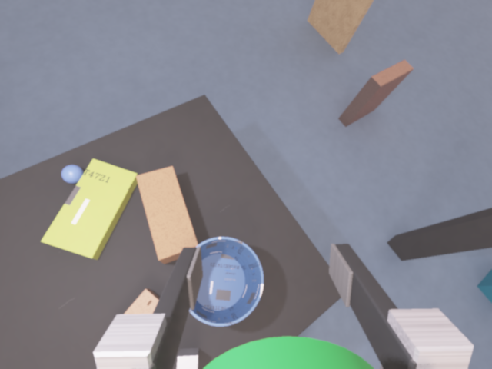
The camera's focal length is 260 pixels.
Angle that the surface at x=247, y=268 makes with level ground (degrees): 81 degrees
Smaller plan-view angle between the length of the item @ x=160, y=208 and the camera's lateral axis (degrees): 68 degrees
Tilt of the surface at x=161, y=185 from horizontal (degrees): 0 degrees
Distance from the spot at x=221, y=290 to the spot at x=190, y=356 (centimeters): 12.8 cm
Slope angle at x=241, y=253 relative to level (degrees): 85 degrees
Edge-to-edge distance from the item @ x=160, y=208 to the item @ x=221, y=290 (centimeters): 0.5 cm
